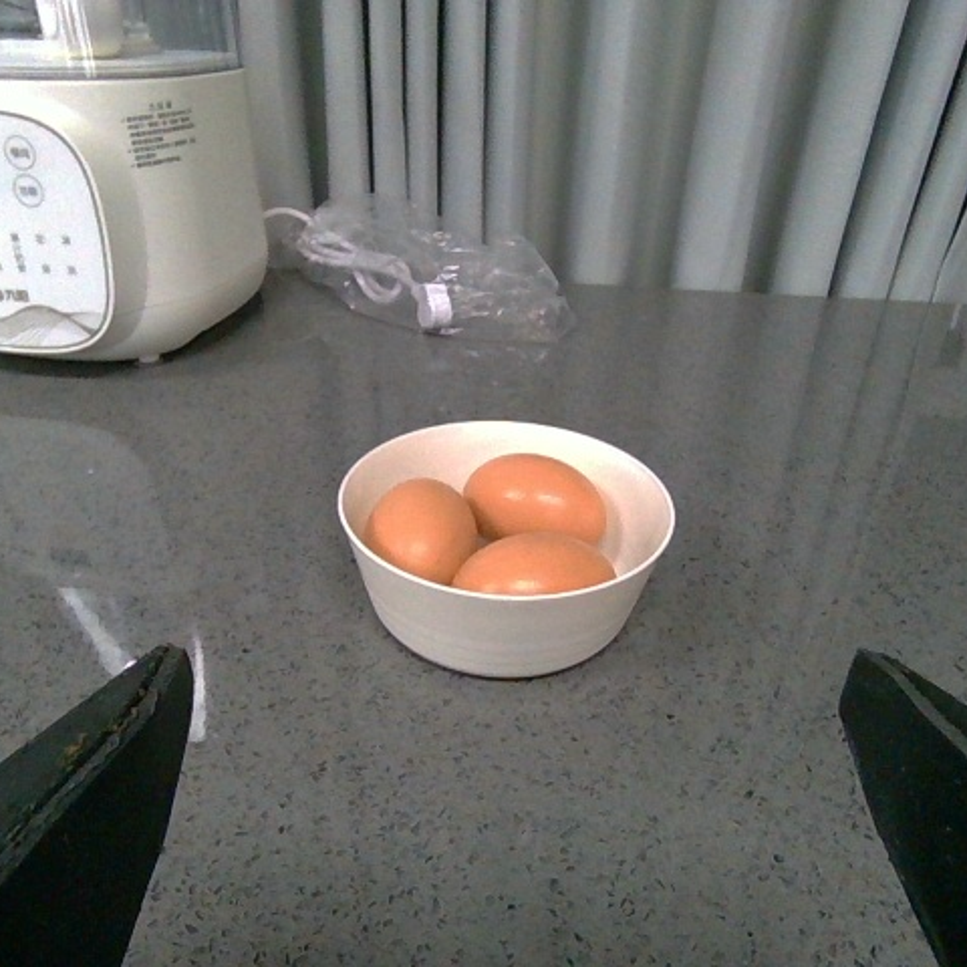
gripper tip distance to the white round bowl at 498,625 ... 14.9 cm.
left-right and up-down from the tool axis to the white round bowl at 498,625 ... 1.0 cm right, 9.0 cm down.
